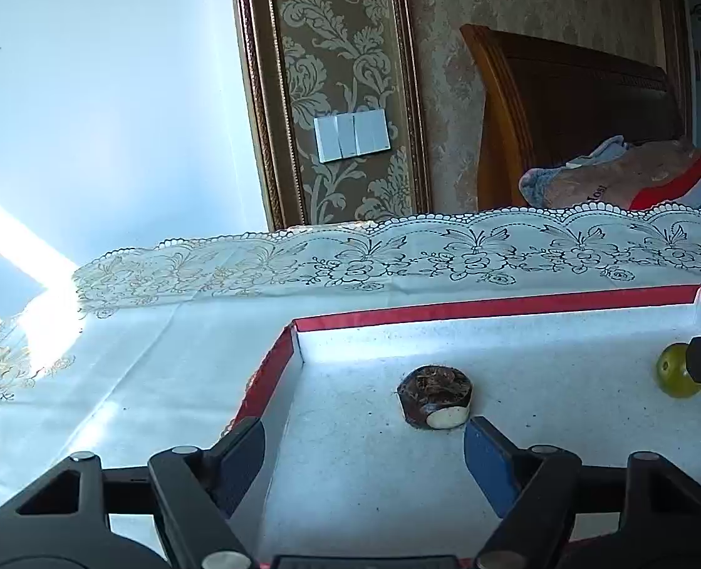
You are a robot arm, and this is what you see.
camera depth of the green fruit near (678, 377) (metres) = 0.219
the brown fruit near (436, 398) to the green fruit near (678, 377) dist (metres) = 0.146
depth order the brown fruit near (436, 398) vs the point at (660, 260) - farther = point at (660, 260)
the point at (328, 514) z-depth (metres) = 0.202
farther target (the point at (11, 94), the point at (264, 367)) = point at (11, 94)
depth to the point at (63, 447) (metres) = 0.258
the point at (7, 251) observed depth (metres) = 0.653
depth at the point at (344, 246) (metres) = 0.552
